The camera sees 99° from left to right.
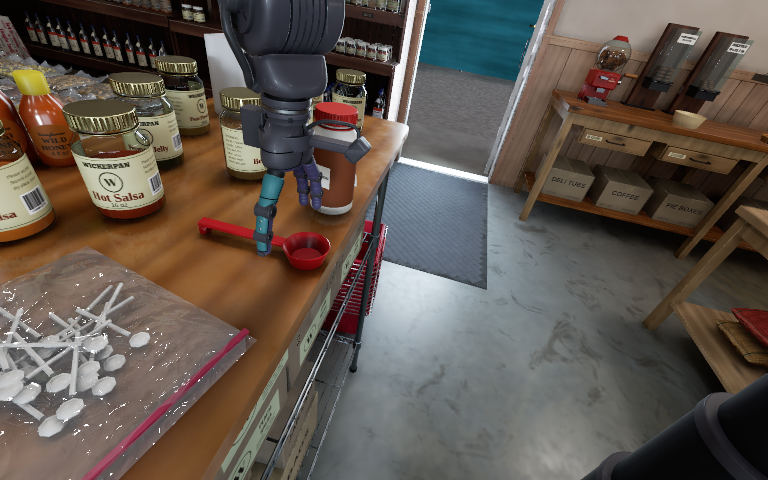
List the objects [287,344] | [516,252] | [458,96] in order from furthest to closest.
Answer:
[458,96], [516,252], [287,344]

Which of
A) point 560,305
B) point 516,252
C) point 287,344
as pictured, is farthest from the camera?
point 516,252

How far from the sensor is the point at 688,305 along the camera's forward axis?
175.6cm

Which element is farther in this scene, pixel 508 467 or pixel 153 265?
pixel 508 467

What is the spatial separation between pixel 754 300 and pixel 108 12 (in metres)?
5.203

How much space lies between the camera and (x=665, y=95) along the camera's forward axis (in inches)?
98.53

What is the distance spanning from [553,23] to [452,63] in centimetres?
675.8

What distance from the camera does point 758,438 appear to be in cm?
31.0

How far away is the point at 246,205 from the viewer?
46.4cm

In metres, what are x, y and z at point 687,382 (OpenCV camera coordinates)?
(1.485, 0.697, 1.624)

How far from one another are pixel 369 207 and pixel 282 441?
2.044 m

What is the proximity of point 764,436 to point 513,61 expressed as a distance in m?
9.486

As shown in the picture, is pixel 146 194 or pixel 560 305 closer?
pixel 146 194

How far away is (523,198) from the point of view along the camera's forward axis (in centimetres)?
302.7

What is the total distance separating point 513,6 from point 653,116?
7.021 metres

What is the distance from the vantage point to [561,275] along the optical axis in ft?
7.129

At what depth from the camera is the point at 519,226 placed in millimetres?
2606

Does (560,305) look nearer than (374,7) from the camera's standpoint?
Yes

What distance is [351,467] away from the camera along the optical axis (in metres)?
1.126

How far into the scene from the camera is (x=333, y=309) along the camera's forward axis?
1398 millimetres

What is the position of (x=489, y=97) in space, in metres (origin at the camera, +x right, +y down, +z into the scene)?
(2.058, -2.779, 6.474)

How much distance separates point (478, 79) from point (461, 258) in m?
7.309

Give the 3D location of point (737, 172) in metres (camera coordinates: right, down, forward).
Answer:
(2.846, -0.543, 2.673)
